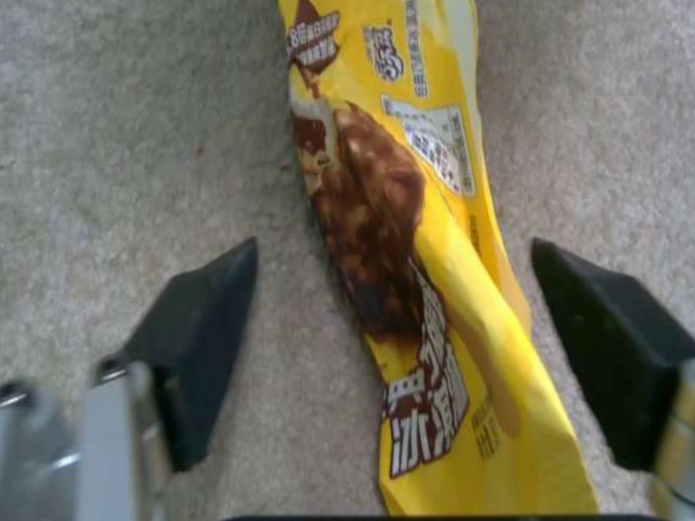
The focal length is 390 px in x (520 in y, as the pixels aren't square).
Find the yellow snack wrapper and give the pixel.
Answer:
[409,271]

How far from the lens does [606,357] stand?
0.093 m

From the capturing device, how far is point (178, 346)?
0.085 metres

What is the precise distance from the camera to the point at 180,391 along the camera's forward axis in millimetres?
81

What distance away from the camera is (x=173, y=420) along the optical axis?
0.083 meters
